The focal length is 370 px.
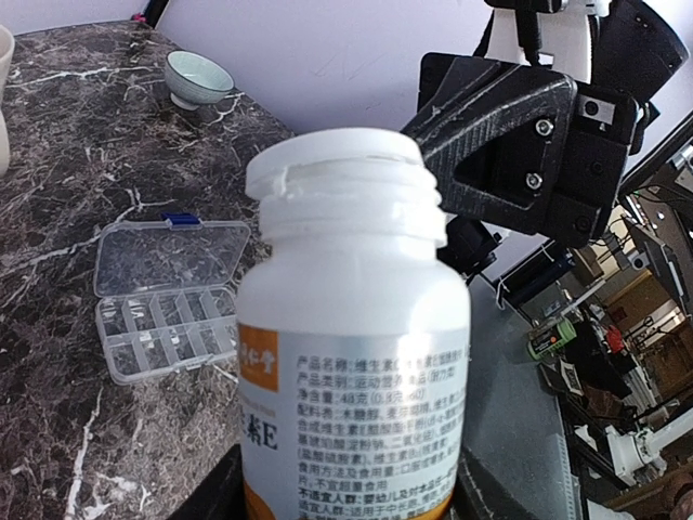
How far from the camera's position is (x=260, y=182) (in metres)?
0.071

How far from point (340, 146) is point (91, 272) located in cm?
28.3

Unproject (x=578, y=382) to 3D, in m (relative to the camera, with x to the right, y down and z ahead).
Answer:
(2.189, 1.098, 2.757)

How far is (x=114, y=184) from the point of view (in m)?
0.325

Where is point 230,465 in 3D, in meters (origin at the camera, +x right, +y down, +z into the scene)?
(-0.025, 0.047, 0.074)

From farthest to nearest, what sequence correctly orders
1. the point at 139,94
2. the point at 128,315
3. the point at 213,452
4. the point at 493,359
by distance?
the point at 493,359 → the point at 139,94 → the point at 128,315 → the point at 213,452

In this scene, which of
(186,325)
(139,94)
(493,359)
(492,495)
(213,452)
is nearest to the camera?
(492,495)

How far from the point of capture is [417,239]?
0.066 m

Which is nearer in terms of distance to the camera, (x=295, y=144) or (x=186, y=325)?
(x=295, y=144)

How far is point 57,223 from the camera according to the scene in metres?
0.258

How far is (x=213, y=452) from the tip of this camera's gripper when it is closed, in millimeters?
195

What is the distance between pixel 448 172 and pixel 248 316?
0.223ft

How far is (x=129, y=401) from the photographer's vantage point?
223 millimetres

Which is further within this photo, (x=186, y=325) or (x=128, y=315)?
(x=186, y=325)

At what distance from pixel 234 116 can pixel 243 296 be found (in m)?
0.571

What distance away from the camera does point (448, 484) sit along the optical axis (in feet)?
0.207

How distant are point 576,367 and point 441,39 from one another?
3.399m

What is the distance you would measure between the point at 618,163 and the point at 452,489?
0.132 m

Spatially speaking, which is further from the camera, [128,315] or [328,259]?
[128,315]

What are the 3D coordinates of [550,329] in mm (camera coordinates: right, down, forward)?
(475, 152, 726)

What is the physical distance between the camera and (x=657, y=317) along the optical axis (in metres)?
3.283

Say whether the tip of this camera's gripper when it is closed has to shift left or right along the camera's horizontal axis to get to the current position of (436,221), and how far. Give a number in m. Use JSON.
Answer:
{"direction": "right", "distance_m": 0.017}

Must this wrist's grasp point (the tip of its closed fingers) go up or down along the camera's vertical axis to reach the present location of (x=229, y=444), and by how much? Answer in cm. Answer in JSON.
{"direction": "down", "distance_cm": 8.5}

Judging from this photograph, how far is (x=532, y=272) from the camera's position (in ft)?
2.591

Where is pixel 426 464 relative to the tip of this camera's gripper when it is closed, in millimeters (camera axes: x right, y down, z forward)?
(13, -18, -35)

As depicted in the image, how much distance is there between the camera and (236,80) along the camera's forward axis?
2.317ft

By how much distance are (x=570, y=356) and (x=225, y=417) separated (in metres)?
3.696
